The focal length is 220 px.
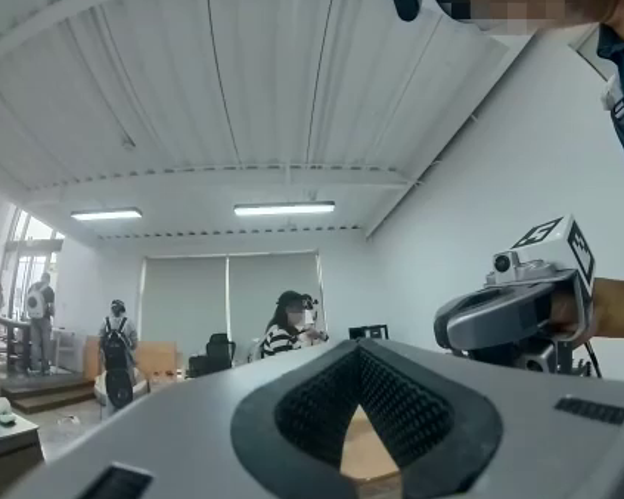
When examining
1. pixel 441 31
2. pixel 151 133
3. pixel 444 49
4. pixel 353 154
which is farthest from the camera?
pixel 353 154

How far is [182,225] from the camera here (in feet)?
11.825

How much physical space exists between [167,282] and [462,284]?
469.6cm

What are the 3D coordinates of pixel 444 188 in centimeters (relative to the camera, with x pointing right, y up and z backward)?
(144.0, 65.5, -209.5)

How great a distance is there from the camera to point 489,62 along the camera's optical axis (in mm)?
965

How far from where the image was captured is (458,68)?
1130mm

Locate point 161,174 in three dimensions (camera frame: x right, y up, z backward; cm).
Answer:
(-169.8, 77.4, -222.7)

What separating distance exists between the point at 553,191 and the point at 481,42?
3.975 ft

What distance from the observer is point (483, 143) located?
1.482 metres

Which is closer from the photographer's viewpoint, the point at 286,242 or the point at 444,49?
the point at 444,49

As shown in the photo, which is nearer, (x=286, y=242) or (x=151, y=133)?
(x=151, y=133)

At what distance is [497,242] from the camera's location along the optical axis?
154.4 centimetres

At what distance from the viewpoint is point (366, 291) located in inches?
160.28

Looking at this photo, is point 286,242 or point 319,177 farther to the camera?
point 286,242

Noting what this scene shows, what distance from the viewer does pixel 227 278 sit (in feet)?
13.400

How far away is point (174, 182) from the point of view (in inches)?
88.26

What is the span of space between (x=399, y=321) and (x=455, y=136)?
117.69 inches

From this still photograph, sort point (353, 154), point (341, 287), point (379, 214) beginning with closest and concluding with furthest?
point (353, 154) < point (379, 214) < point (341, 287)

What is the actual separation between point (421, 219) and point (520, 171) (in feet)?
4.708

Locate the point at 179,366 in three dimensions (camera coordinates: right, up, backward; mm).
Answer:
(-2356, -2069, -3569)

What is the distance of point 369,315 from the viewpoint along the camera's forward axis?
155.88 inches

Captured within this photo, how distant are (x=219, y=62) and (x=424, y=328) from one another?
3.665m

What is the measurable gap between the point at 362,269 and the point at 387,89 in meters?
3.242
